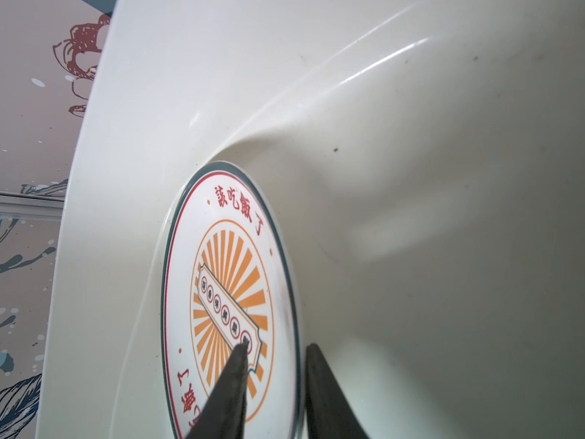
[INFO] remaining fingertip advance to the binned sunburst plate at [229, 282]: 5.9 centimetres
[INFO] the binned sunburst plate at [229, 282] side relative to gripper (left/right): Left
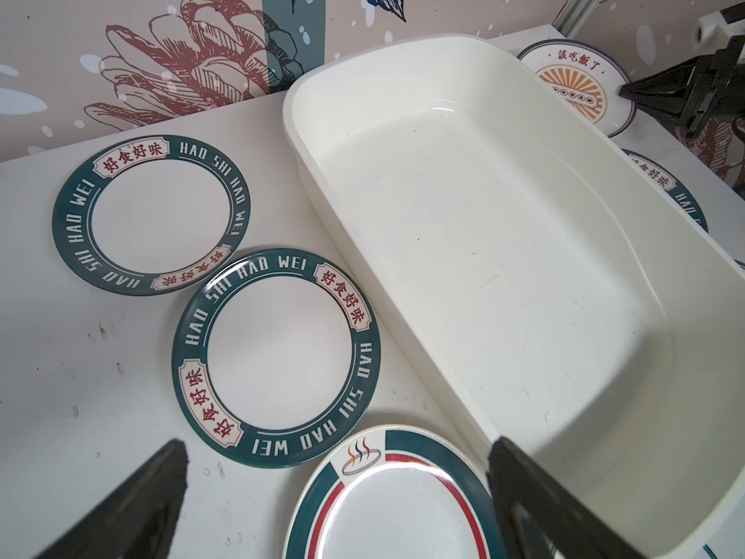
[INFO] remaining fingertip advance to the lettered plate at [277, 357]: 16.0 centimetres
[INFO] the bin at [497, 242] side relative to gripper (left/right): Right
